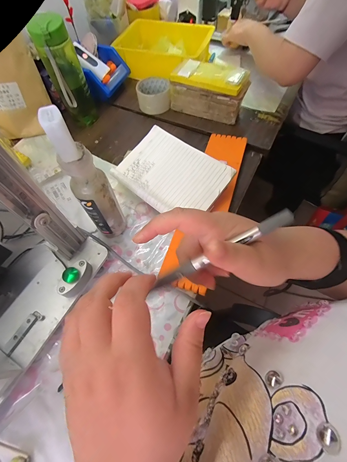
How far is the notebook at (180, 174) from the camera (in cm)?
43.1
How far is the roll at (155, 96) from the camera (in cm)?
56.0
